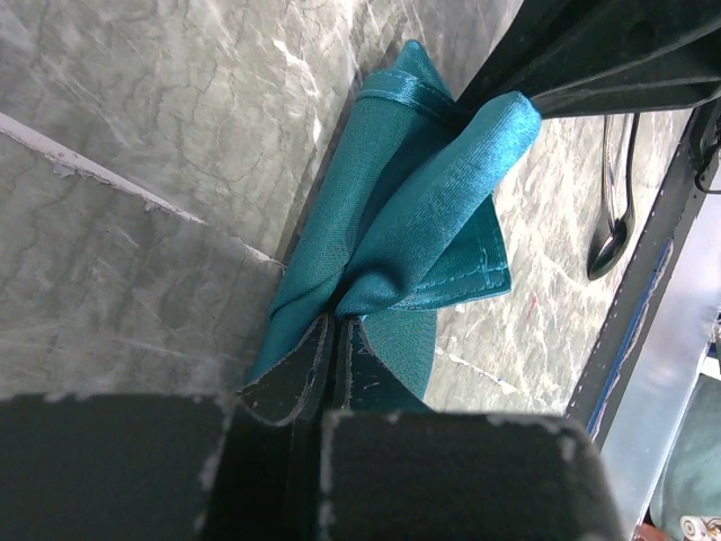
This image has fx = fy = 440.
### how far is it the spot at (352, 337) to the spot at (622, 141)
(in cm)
About 27 cm.

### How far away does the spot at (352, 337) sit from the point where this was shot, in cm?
About 12 cm.

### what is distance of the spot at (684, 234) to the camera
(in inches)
About 17 in.

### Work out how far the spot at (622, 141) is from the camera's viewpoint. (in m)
About 0.29 m.

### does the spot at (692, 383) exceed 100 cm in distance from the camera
No.

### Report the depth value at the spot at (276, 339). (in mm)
About 135 mm.

